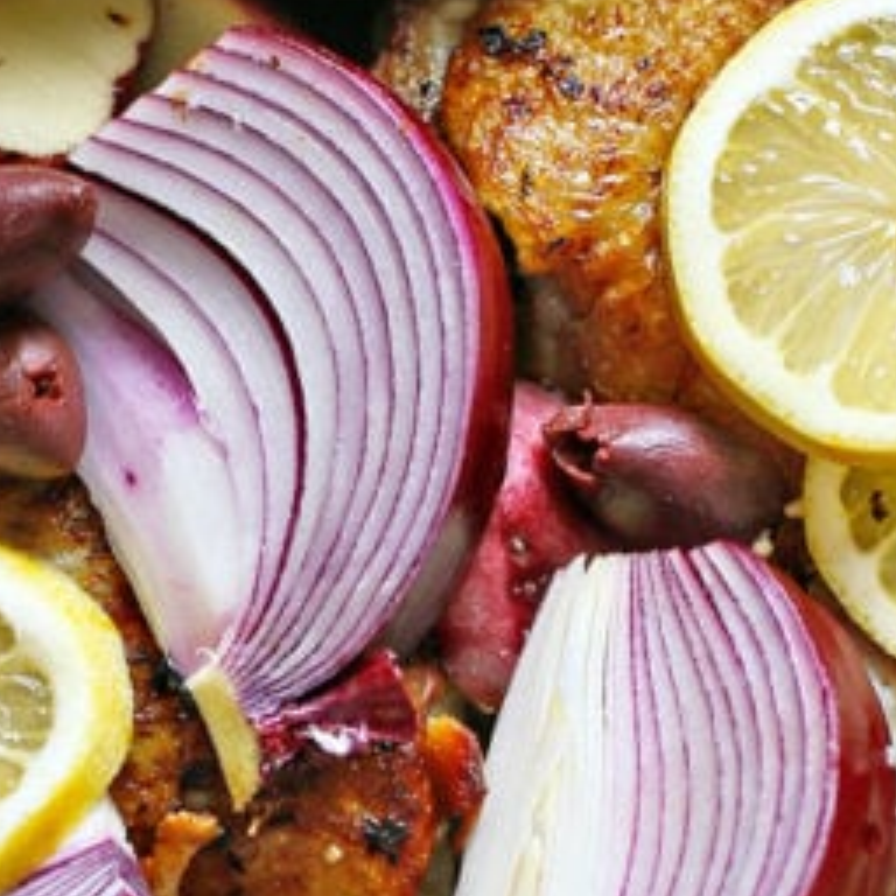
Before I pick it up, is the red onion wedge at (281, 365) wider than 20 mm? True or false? True.
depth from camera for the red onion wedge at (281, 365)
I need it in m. Close to 0.57 m.
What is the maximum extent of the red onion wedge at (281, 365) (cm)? It measures roughly 8 cm.
